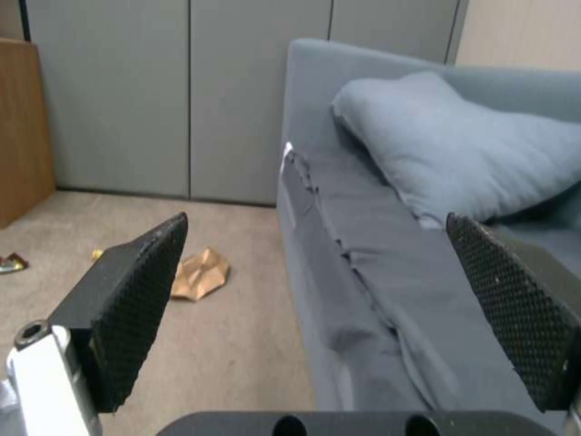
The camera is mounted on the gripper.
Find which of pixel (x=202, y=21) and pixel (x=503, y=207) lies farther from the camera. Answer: Pixel (x=202, y=21).
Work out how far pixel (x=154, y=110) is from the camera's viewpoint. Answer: 123.8 centimeters.
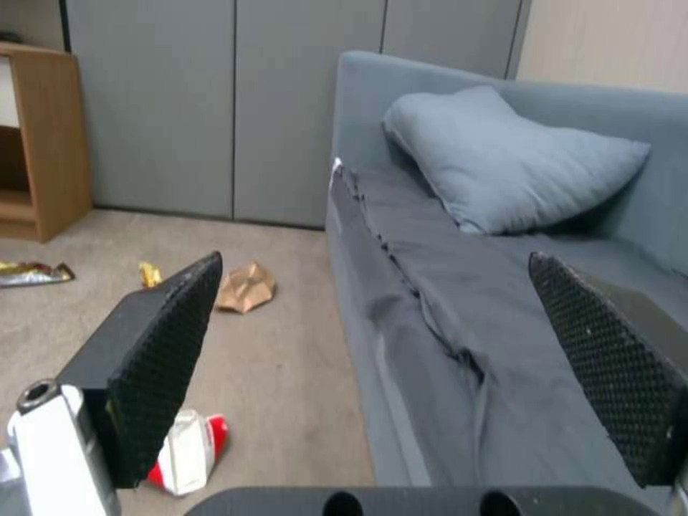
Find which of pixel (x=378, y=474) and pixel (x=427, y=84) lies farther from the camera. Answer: Pixel (x=427, y=84).
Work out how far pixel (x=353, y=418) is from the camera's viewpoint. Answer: 74.5 centimeters.
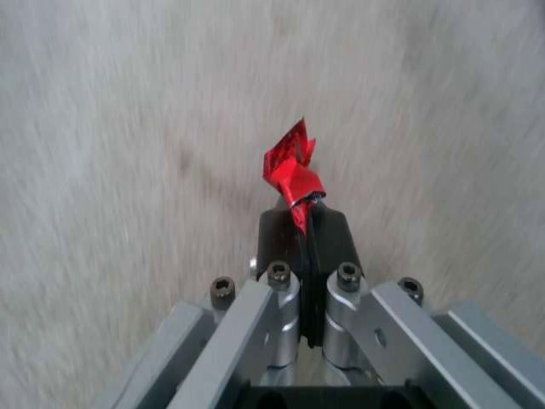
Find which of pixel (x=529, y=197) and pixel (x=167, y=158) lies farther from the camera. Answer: Pixel (x=529, y=197).
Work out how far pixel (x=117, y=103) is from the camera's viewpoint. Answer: 14.5 centimeters.
